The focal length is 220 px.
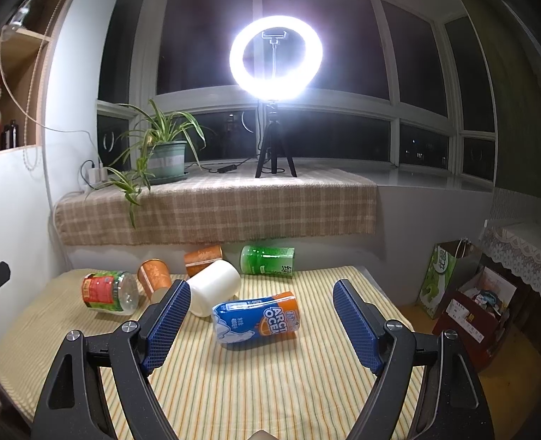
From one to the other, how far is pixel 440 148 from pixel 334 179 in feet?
4.74

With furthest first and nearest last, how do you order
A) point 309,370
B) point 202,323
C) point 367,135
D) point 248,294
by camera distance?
1. point 367,135
2. point 248,294
3. point 202,323
4. point 309,370

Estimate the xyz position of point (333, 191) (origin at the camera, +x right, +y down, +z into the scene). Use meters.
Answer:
(0.141, -0.064, 0.470)

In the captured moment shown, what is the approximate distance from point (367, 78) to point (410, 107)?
0.37 metres

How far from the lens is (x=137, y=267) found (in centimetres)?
48.3

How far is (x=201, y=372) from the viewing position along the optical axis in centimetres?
22.6

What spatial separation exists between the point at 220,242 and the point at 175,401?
1.149 ft

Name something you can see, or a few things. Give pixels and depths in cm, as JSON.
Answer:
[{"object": "white cup", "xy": [215, 287], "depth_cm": 33.2}, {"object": "green cup", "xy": [268, 260], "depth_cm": 44.1}]

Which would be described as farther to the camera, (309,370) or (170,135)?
(170,135)

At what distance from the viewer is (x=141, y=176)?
1.261ft

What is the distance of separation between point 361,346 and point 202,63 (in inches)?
52.78

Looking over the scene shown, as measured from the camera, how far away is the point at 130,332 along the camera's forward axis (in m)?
0.06

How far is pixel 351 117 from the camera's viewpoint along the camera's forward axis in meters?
1.15

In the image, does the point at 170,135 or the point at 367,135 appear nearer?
the point at 170,135

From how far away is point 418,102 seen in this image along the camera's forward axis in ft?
3.61

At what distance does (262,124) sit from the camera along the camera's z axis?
3.622 ft

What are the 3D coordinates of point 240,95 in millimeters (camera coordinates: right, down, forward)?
(-151, -659, 1009)

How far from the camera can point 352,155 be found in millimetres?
1230
